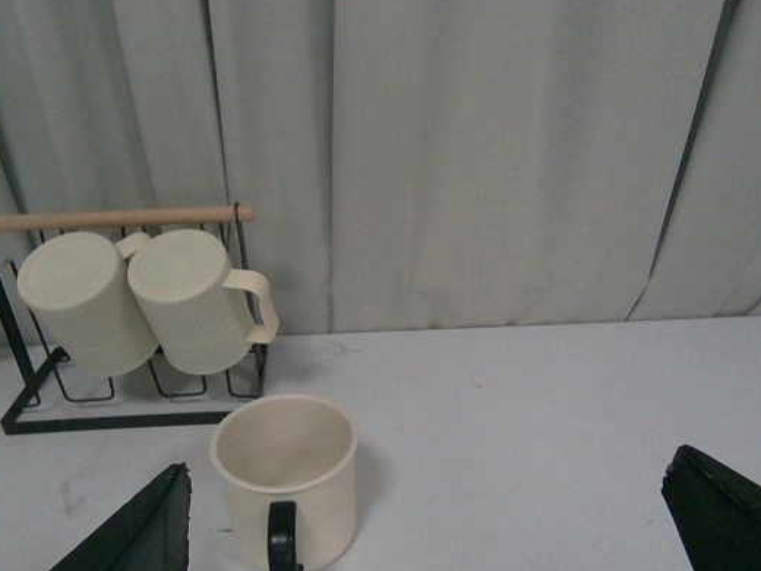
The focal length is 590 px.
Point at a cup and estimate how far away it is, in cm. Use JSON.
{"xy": [284, 450], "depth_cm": 44.3}
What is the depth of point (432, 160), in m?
0.53
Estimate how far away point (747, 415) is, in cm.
52.4
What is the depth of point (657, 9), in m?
0.47
